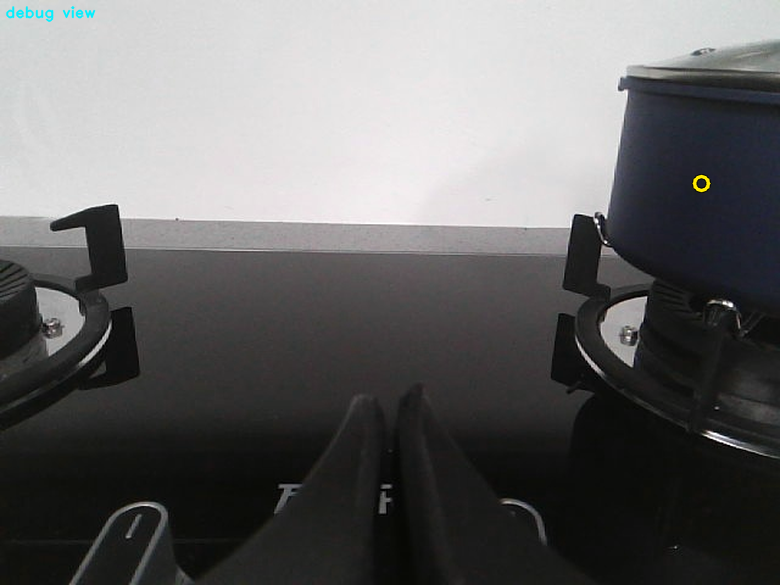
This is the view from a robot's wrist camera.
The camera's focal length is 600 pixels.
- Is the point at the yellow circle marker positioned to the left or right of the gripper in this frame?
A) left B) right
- B
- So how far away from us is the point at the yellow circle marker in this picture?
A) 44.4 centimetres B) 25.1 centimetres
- B
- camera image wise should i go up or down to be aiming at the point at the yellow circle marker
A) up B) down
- A
